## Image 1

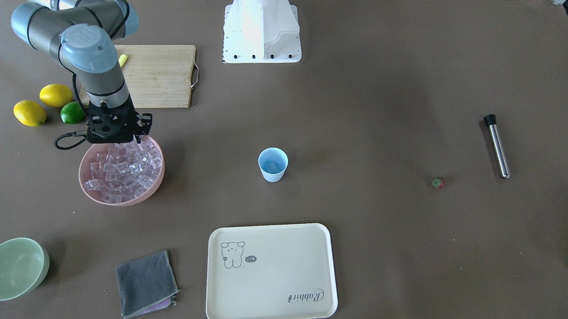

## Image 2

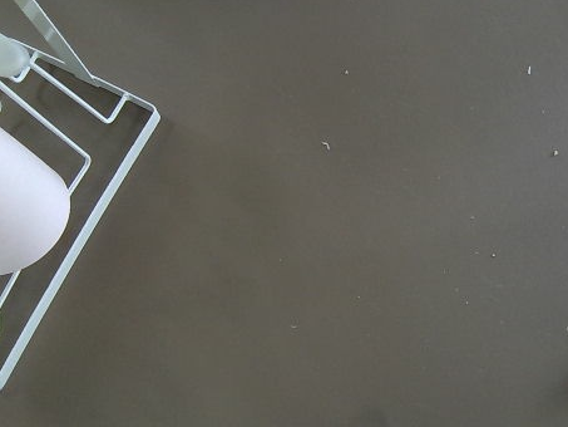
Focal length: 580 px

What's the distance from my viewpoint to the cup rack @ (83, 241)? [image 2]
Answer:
43 cm
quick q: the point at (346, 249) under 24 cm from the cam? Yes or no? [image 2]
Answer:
No
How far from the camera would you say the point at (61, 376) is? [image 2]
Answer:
41 cm
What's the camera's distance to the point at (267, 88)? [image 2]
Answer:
46 cm
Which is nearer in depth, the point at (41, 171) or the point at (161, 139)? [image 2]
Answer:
The point at (41, 171)
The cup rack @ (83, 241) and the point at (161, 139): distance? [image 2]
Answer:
10 cm
